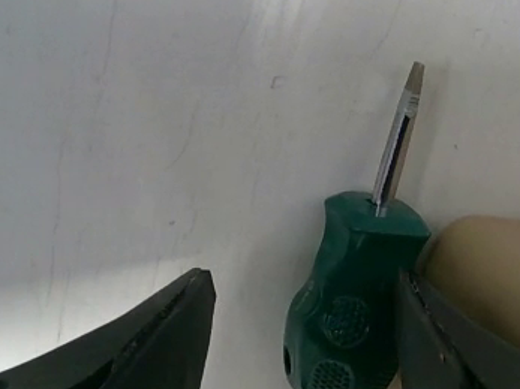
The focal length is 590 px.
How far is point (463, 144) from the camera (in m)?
0.16
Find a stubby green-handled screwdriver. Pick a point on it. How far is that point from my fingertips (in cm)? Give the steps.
Where the fingertips would meet: pixel (302, 282), depth ≈ 14.9 cm
Stubby green-handled screwdriver: pixel (337, 335), depth ≈ 15.1 cm
Forward = object depth − fingertip depth = 15.1 − 14.9 = 0.2 cm
Right of the fingertips ≈ 0.9 cm
Down from the fingertips ≈ 1.4 cm
Distance = √(forward² + right² + down²) = √(0.2² + 0.9² + 1.4²) = 1.7 cm
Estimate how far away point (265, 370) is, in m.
0.19
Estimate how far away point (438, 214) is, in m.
0.17
